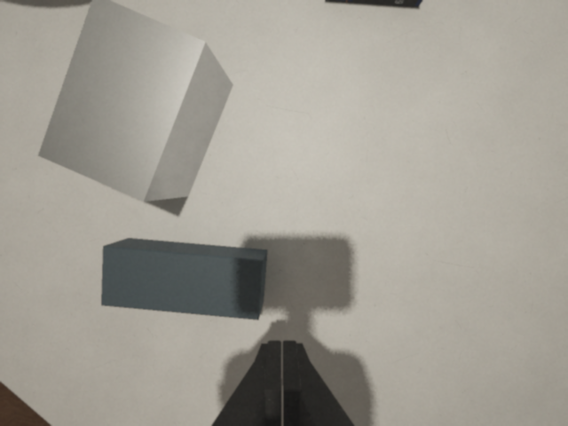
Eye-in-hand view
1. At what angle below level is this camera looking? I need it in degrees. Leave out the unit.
84
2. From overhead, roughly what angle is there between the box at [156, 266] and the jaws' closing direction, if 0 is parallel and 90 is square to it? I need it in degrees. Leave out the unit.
5
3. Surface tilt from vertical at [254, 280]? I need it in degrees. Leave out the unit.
90
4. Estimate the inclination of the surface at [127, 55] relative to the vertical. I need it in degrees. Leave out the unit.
90
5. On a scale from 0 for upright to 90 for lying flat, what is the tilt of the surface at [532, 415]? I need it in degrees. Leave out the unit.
90
